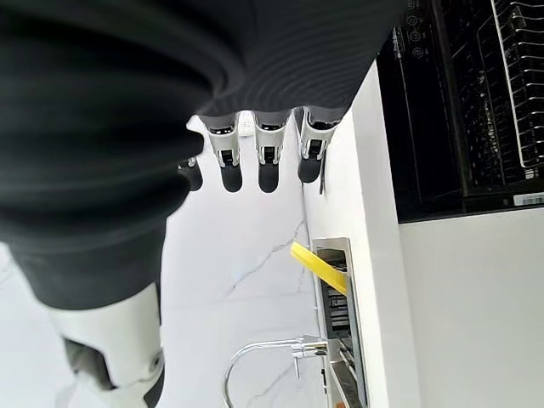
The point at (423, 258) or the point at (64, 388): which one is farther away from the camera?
Farther: the point at (64, 388)
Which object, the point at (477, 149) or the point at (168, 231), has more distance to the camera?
The point at (168, 231) is further.
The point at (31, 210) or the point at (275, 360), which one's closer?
the point at (31, 210)
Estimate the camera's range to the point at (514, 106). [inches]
Its depth is about 14.3 inches.
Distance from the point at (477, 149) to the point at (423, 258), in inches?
6.6 inches or so.
